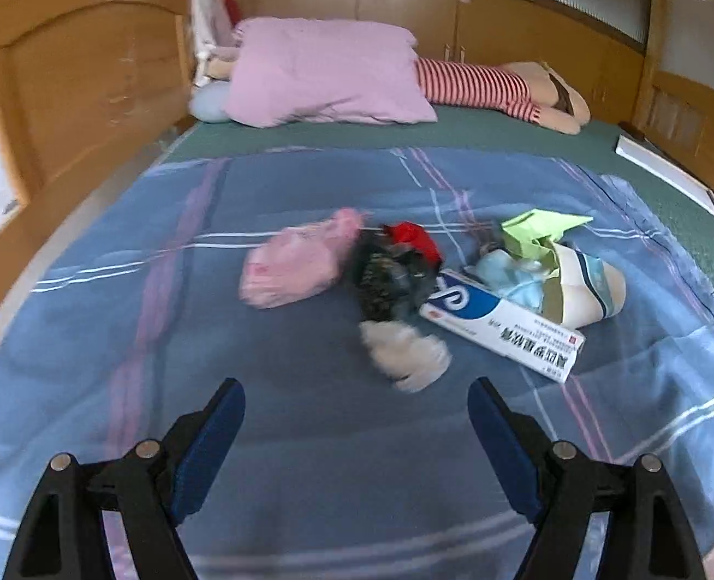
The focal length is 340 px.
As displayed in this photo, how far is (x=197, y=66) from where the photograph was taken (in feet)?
2.399

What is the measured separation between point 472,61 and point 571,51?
507mm

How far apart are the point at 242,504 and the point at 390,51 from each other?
0.960m

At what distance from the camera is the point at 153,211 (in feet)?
1.333

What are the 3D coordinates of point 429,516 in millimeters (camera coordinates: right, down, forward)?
(44, 136, 165)

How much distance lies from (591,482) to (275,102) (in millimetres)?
781

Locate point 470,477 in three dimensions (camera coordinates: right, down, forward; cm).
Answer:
(7.3, 12.0, 18.2)

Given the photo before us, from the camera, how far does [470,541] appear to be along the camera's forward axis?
0.494 ft

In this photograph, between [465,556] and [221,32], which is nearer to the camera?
[465,556]

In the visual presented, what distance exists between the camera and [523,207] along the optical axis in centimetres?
41.6

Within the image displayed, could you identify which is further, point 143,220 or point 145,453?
point 143,220

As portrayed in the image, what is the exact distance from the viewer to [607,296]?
0.253 m

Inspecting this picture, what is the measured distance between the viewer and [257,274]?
27.3 centimetres

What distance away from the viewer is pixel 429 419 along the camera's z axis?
213mm

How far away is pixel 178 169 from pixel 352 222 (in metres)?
0.424

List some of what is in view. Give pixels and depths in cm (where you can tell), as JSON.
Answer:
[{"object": "black wrapper", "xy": [388, 282], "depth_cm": 25.8}, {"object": "red scrap", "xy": [415, 238]}, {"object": "white tissue wad", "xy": [407, 353], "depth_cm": 22.4}, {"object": "pink plastic bag", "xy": [298, 265], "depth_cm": 27.6}, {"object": "striped doll", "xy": [483, 88], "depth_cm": 82.5}, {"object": "pink pillow", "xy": [325, 75], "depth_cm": 65.5}]

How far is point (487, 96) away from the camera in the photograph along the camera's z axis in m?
0.837

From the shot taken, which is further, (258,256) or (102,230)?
(102,230)
